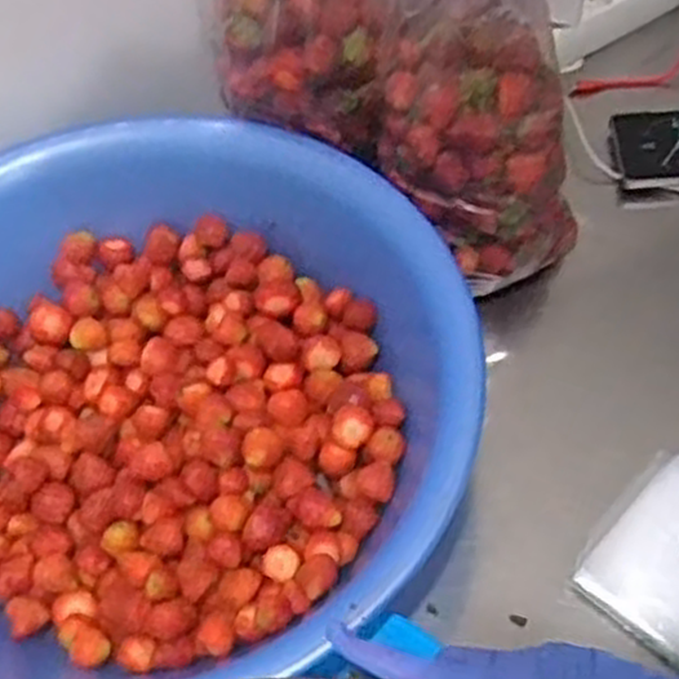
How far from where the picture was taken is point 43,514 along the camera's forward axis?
2.072 feet

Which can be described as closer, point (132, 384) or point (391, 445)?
point (391, 445)

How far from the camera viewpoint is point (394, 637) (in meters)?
0.494

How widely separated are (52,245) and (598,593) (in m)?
0.448

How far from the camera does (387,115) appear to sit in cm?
63.8

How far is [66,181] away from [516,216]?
313mm

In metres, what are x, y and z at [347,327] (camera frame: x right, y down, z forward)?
(0.007, -0.007, 0.664)

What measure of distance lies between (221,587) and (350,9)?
0.371 metres

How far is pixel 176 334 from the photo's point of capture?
676mm

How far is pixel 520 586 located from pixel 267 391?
21.5cm

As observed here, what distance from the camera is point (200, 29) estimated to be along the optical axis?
2.230 feet

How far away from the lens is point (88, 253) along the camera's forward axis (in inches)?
26.97

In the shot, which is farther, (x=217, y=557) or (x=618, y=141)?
(x=618, y=141)

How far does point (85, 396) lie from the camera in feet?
2.172

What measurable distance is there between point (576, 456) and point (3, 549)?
1.286ft

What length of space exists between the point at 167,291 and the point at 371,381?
0.159 meters

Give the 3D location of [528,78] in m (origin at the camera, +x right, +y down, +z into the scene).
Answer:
(0.123, -0.167, 0.616)

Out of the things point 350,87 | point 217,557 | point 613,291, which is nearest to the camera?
point 217,557

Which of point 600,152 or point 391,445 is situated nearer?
point 391,445

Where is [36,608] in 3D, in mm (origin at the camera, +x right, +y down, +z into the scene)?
(-187, 168, 583)

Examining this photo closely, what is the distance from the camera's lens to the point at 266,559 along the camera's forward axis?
22.35 inches

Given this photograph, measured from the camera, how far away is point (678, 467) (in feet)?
1.996

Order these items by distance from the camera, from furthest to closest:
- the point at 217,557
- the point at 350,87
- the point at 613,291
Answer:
the point at 613,291 > the point at 350,87 > the point at 217,557
